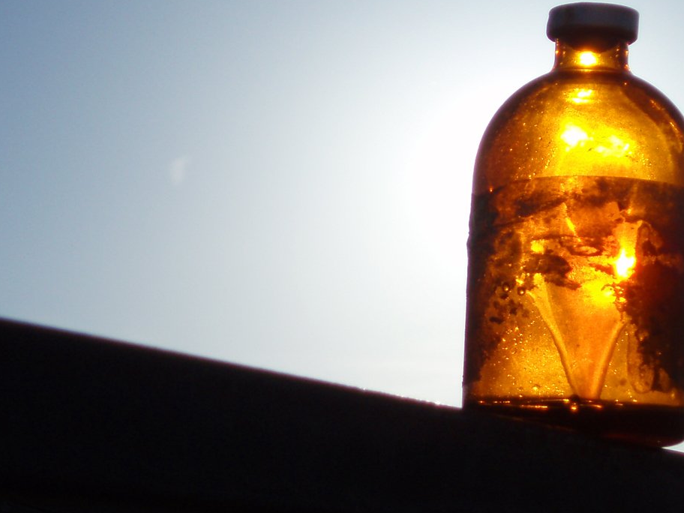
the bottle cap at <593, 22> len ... 2.0 centimeters
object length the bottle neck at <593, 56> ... 1.8 centimeters
